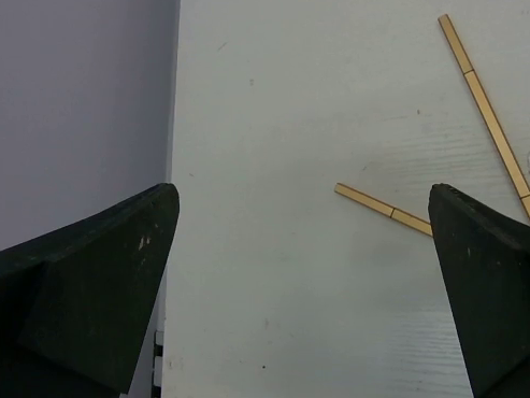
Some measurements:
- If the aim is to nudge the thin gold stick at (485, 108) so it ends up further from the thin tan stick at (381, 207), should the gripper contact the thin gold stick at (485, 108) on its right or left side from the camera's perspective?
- left
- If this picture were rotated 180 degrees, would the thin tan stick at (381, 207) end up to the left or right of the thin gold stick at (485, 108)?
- right
